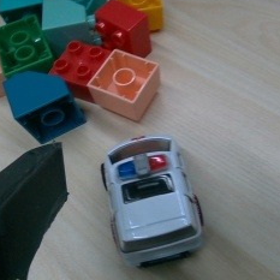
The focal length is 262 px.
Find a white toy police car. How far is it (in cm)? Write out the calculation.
Pixel: (152, 200)
Edges: (111, 208), (191, 189)
Size in pixels = sqrt((191 - 111)^2 + (208 - 189)^2) = 82 px
Actual size: about 3.4 cm
Depth = focal length * actual size / size in pixels = 262 * 3.4 / 82 = 10.9 cm
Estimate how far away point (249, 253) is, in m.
0.127
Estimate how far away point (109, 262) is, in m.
0.128
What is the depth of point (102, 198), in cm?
14.4
